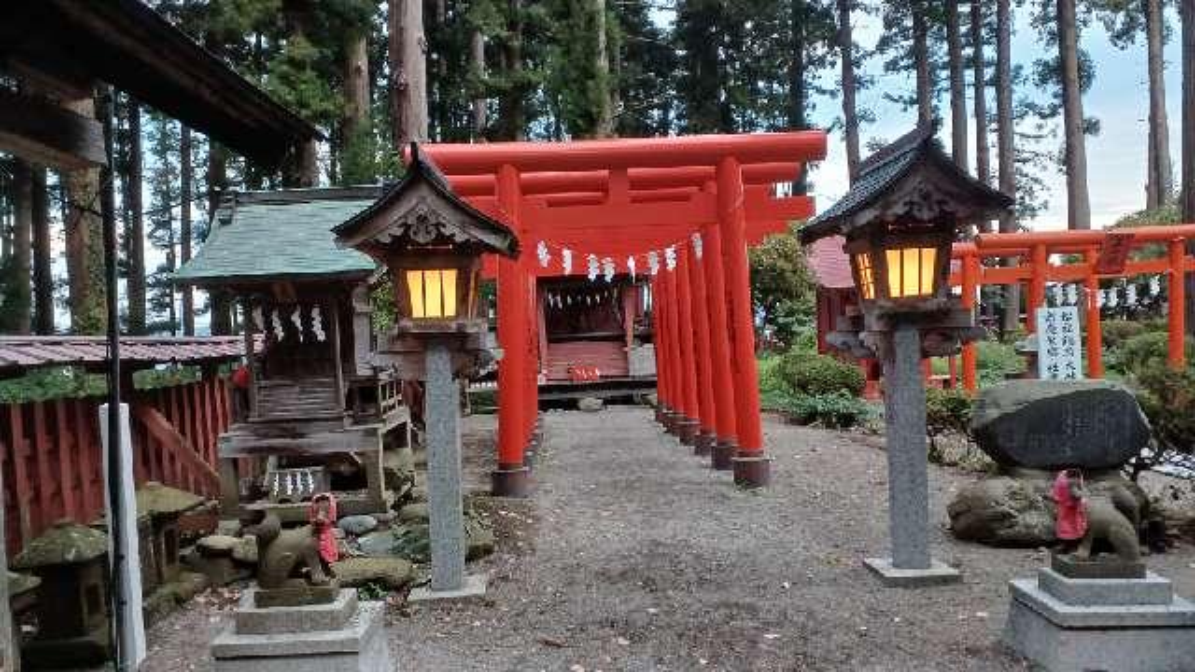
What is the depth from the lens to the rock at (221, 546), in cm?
704.7
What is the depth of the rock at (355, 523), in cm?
801.6
